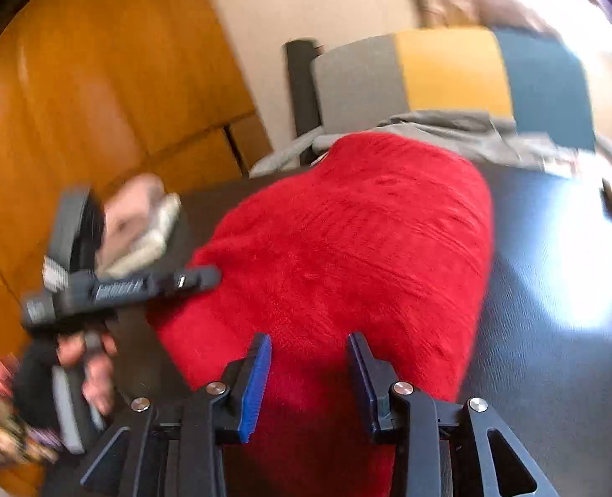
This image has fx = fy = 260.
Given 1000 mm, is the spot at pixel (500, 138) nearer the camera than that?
yes
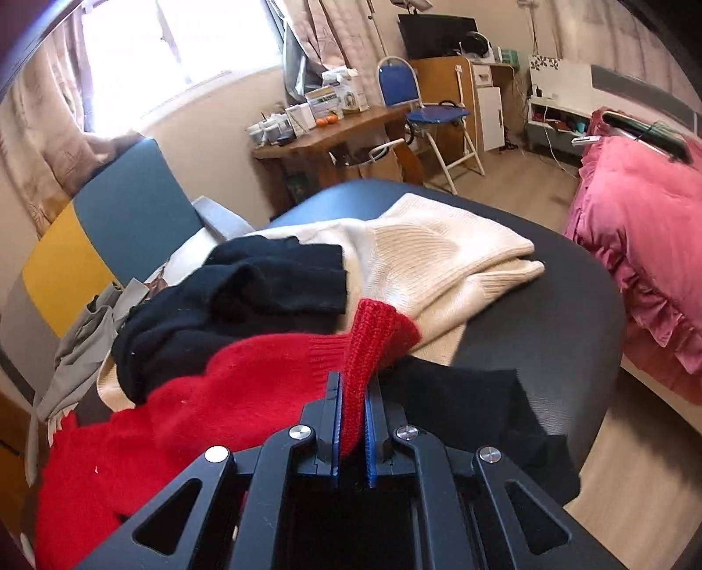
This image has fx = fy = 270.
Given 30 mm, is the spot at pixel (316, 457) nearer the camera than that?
no
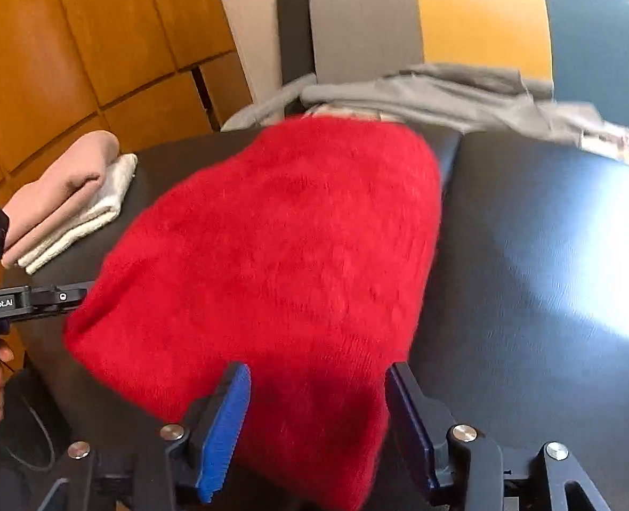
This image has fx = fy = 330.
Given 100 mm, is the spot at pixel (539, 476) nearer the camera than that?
yes
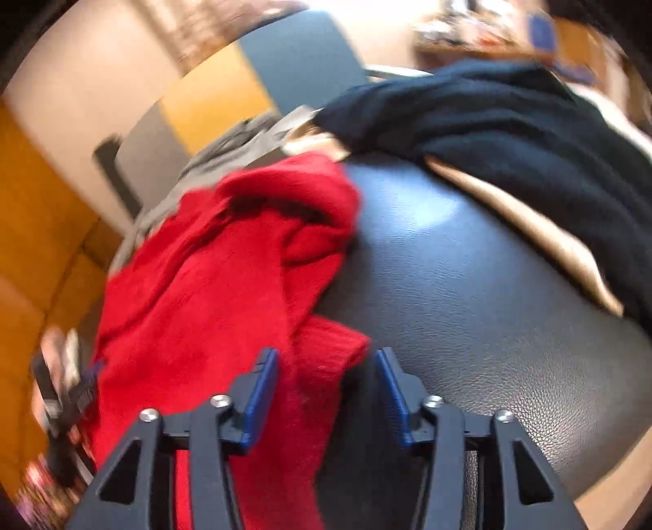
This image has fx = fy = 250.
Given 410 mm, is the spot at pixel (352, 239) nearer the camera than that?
yes
